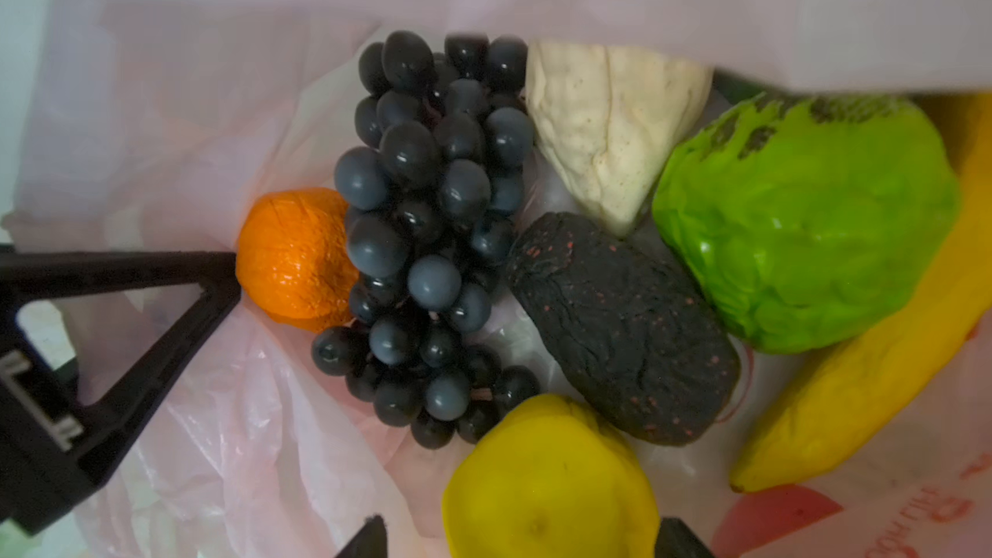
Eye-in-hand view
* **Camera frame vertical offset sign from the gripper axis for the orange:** Up
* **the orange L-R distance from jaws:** Left 81 millimetres
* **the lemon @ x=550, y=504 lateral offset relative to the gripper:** Right 8 millimetres
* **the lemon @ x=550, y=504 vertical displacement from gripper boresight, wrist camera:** Up 4 millimetres
